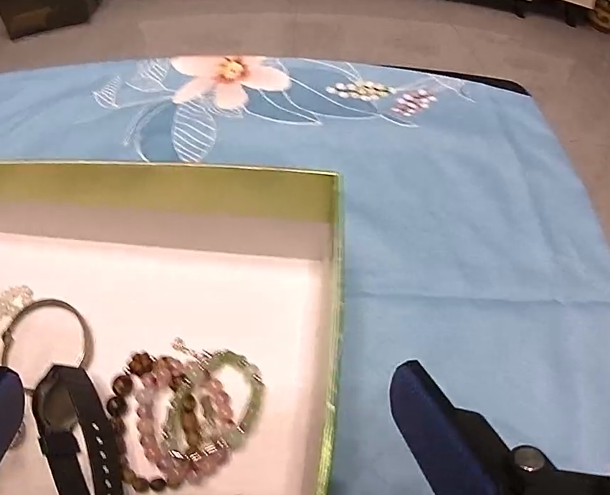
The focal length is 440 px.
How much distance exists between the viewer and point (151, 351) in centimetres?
22.6

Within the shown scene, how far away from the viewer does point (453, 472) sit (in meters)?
0.081

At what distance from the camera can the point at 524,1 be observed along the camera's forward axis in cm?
156.6

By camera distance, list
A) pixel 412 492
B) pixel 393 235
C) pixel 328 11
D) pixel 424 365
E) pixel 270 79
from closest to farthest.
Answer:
1. pixel 412 492
2. pixel 424 365
3. pixel 393 235
4. pixel 270 79
5. pixel 328 11

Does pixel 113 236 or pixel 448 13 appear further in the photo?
pixel 448 13

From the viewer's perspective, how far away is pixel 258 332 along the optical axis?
238mm

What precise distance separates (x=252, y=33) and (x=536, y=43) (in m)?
1.152

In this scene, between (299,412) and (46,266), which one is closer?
(299,412)

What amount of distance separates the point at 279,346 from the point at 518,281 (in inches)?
6.45

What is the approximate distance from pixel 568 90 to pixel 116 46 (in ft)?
5.208

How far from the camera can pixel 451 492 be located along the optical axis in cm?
8.0

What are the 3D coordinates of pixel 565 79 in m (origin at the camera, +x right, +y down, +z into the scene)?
(1.009, -0.599, 1.353)

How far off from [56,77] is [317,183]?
1.104 ft

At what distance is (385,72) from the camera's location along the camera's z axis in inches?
15.69

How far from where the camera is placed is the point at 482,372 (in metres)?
0.232

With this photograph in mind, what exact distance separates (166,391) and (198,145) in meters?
0.193

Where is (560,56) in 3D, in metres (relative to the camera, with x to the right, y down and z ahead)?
(1.089, -0.746, 1.460)

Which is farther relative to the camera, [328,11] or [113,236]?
[328,11]

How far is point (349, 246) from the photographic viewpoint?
278 millimetres

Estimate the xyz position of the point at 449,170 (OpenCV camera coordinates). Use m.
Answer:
(0.113, -0.058, 0.326)

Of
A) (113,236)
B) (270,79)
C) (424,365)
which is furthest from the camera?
(270,79)

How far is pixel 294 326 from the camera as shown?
24.2 centimetres

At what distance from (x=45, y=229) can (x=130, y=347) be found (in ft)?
0.346
